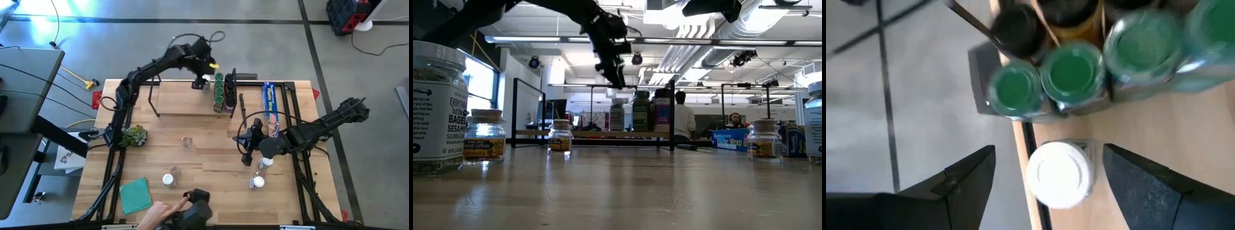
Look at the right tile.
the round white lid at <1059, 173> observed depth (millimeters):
140
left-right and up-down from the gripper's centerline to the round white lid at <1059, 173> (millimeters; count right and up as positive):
+8, -29
